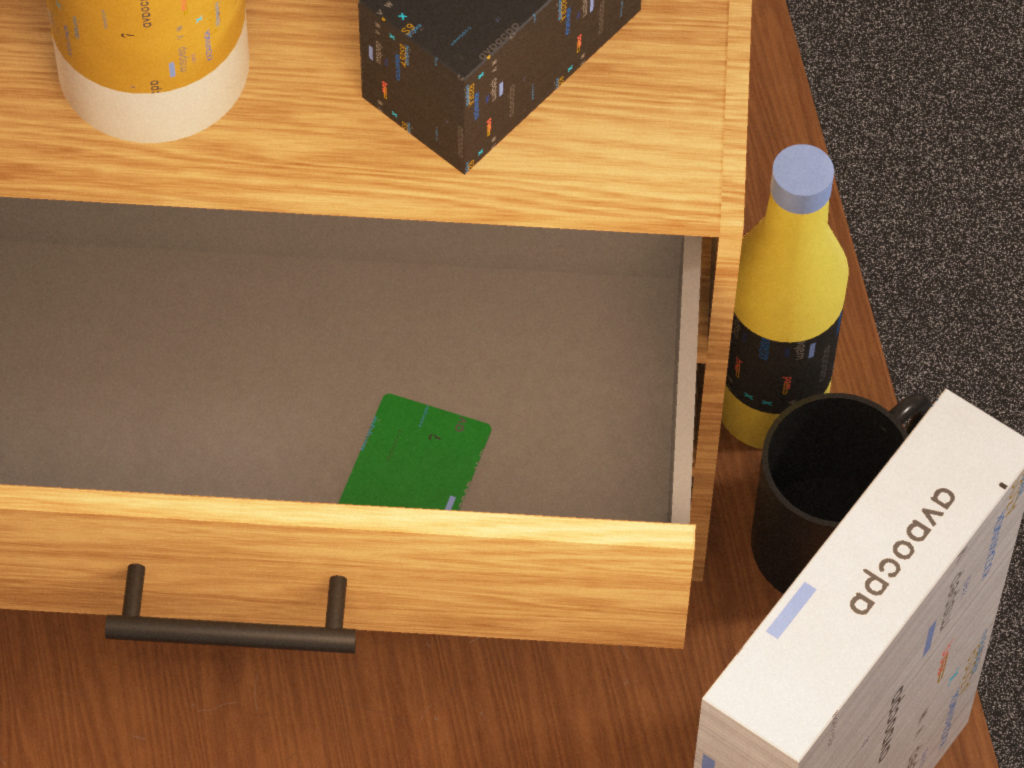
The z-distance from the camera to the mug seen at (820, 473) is 2.1 meters.
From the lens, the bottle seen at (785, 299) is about 2.0 meters away.
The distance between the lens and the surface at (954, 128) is 3.0 meters.
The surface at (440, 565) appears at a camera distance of 1.7 meters.
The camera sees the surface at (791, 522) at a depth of 2.0 meters.
